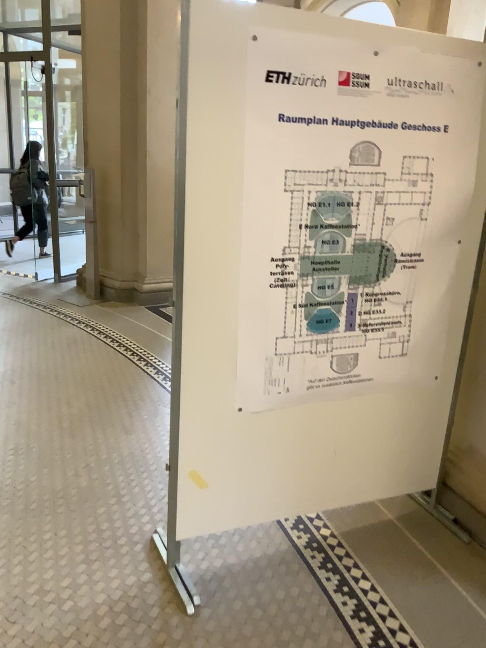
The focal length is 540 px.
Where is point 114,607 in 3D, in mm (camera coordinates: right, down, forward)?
(-448, 983, 1852)

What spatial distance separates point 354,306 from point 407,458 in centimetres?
79

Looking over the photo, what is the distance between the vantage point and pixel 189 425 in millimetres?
1887

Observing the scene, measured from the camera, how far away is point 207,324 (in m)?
1.80

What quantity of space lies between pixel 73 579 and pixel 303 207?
5.14 ft

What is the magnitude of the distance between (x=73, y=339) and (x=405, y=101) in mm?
3429

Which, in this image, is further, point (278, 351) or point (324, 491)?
point (324, 491)

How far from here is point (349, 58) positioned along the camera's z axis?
1.71m

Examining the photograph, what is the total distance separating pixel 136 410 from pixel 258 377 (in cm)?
161

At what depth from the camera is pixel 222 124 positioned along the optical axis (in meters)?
1.63

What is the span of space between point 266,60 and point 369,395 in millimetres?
1270

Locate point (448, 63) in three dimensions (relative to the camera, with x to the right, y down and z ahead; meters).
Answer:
(0.70, -0.89, 1.86)

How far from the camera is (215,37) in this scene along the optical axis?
1.54m

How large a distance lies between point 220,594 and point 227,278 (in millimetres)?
1136

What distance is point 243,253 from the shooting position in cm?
177

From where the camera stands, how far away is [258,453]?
2031 millimetres

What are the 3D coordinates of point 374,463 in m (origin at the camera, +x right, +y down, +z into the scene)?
(0.55, 0.59, 2.27)

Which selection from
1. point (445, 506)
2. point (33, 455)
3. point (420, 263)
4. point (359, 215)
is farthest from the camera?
point (33, 455)

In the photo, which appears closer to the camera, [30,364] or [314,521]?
[314,521]

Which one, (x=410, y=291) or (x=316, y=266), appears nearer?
(x=316, y=266)

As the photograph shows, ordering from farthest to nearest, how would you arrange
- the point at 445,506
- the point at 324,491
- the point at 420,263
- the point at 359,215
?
the point at 445,506 > the point at 324,491 > the point at 420,263 > the point at 359,215

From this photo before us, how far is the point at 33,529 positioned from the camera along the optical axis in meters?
2.21

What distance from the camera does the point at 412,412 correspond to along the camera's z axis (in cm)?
226
